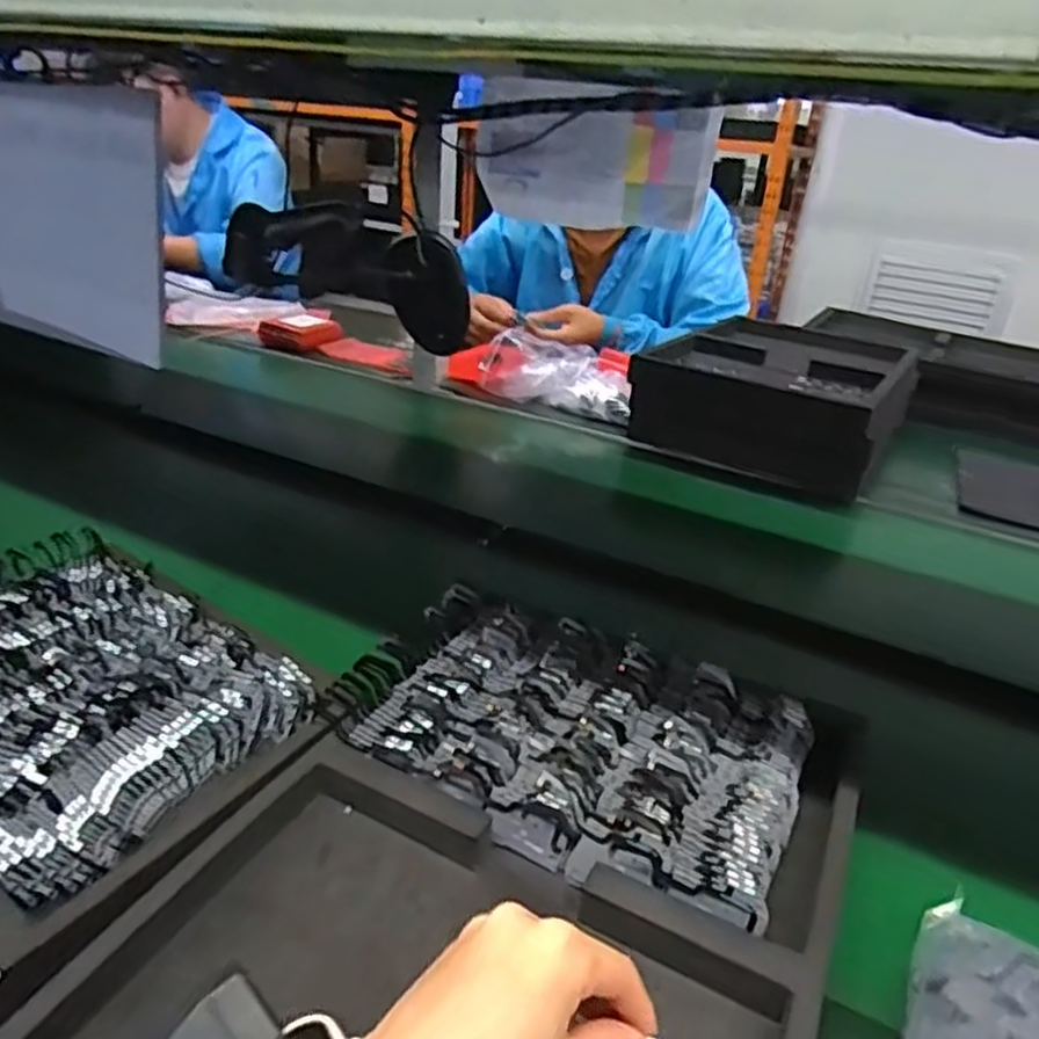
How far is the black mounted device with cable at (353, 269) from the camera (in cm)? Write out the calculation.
Edge pixels: (228, 222), (470, 309)
Physical span: about 34.2 cm
Span in the image = sqrt((470 - 228)^2 + (309 - 222)^2) = 257 px
Focal length: about 810 px
Distance = focal length * physical span / span in the image = 810 * 34.2 / 257 = 107.8 cm
